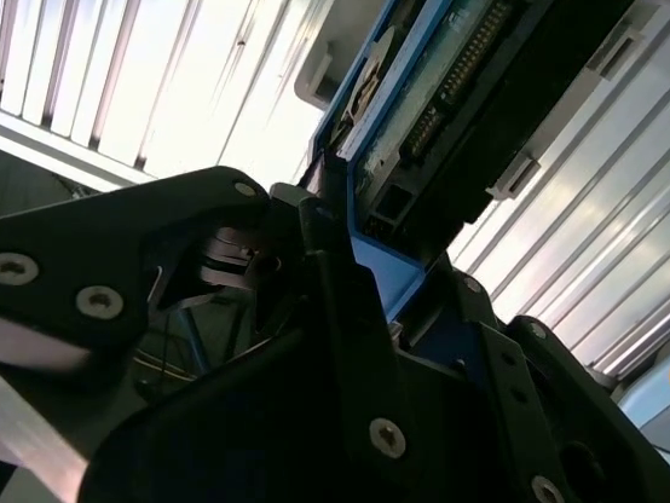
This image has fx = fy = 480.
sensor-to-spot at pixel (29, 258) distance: 7.1 centimeters.
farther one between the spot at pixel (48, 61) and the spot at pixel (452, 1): The spot at pixel (48, 61).
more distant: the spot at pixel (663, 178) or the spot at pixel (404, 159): The spot at pixel (663, 178).
